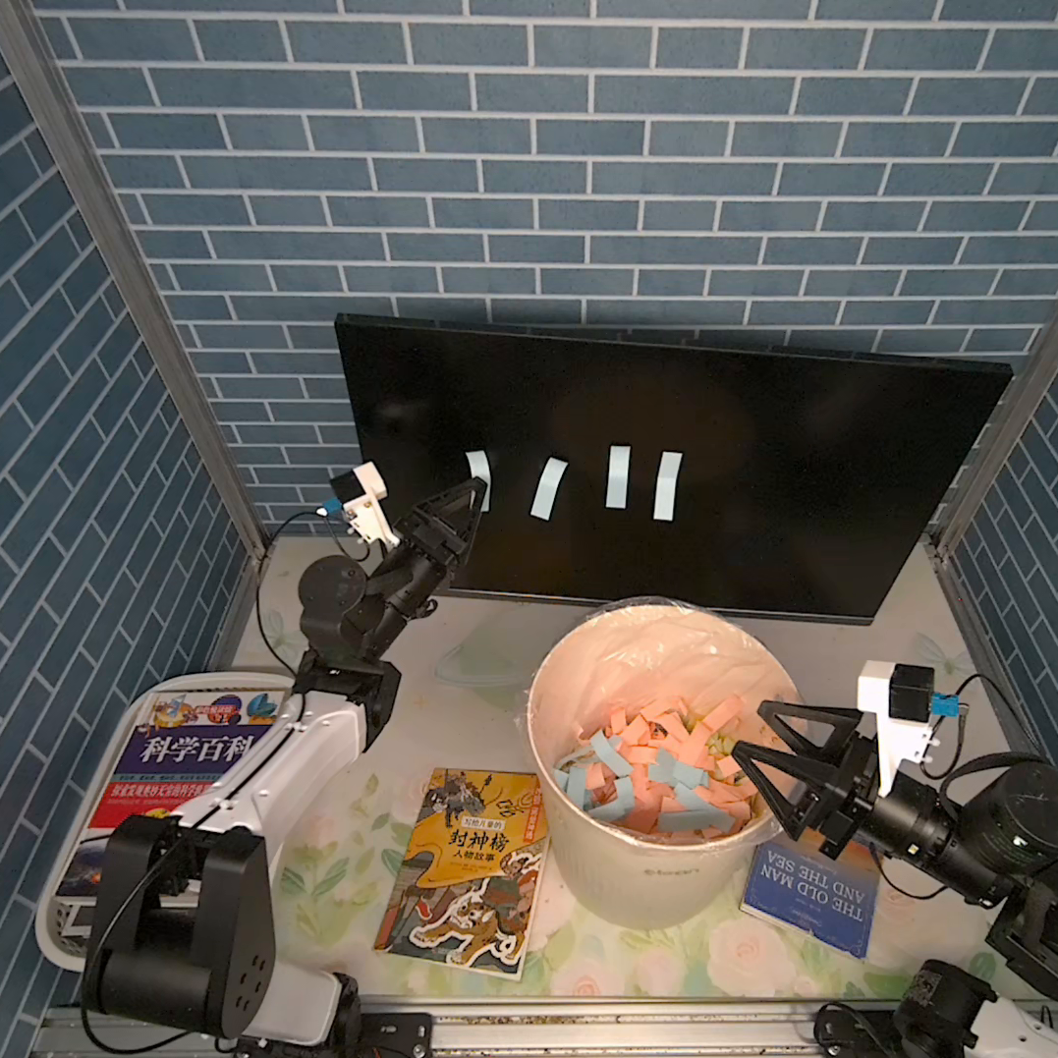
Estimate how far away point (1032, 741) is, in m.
1.052
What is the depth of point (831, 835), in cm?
52.5
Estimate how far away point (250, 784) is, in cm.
49.9
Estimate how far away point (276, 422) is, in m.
1.088
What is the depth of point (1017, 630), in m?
1.091
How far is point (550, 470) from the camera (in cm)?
75.1
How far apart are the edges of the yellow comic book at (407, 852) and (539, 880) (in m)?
0.169
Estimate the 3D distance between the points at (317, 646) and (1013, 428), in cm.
104.0
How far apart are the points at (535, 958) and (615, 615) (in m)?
0.400
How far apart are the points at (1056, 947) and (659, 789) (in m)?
0.403
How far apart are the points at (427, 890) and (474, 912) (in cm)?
6.5
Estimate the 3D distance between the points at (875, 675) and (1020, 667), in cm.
73.4
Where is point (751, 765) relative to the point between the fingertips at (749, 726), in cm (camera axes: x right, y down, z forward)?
-0.6, 2.5, -3.1
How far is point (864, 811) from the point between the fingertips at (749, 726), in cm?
11.1
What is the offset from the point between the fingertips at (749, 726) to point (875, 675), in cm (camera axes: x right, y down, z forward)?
7.0, -4.9, -7.6
